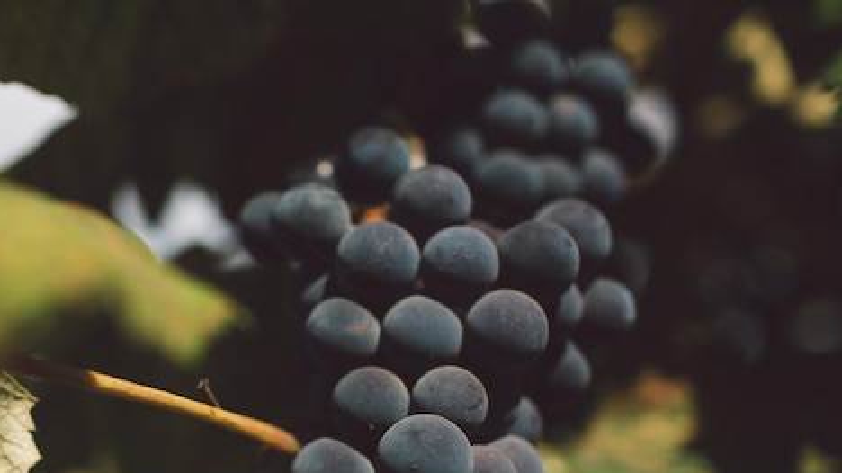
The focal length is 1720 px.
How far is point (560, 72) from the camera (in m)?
0.317
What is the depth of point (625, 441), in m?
0.368
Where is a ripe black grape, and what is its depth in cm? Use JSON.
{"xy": [423, 461], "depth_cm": 25.6}
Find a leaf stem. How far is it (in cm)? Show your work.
Pixel: (157, 400)
Opposite edges: (17, 360), (297, 443)
Apparent size = sqrt((297 - 17)**2 + (443 - 360)**2) = 292 px
Physical size ~ 4.7 cm
Depth = focal length * physical size / apparent size = 1720 * 4.7 / 292 = 27.7 cm
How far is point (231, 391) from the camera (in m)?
0.341
